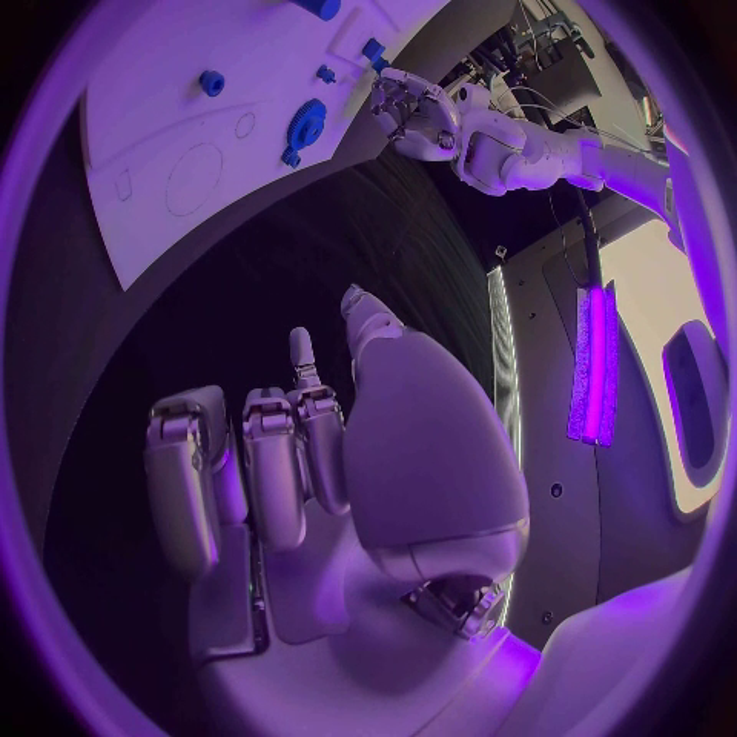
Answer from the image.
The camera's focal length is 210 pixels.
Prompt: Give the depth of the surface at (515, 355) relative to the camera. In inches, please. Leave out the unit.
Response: 66

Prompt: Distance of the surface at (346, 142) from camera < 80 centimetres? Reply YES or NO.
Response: YES

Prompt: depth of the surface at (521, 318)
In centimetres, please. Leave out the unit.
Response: 181

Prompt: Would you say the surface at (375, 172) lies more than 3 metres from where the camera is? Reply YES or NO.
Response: NO

